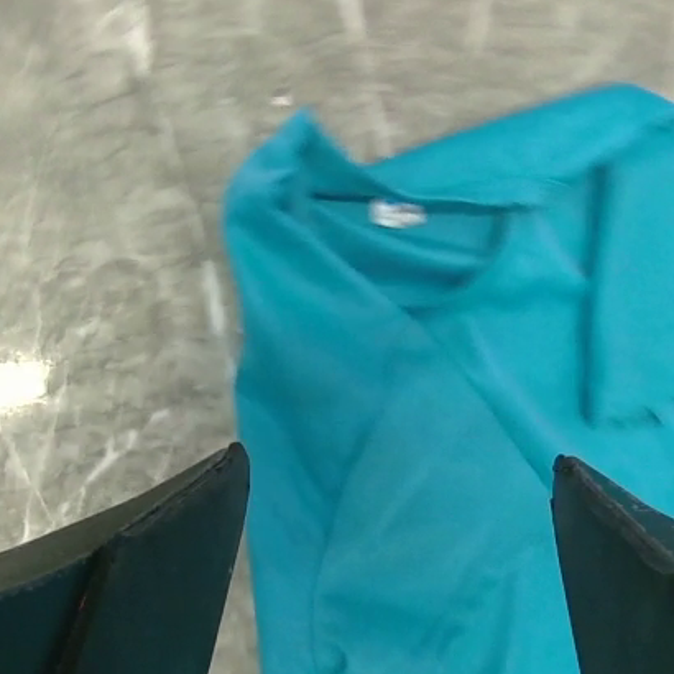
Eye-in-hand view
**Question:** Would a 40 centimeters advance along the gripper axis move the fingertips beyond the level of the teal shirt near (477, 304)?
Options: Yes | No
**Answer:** Yes

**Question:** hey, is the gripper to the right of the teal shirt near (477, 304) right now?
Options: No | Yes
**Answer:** No

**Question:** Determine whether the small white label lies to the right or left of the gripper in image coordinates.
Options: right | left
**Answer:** left

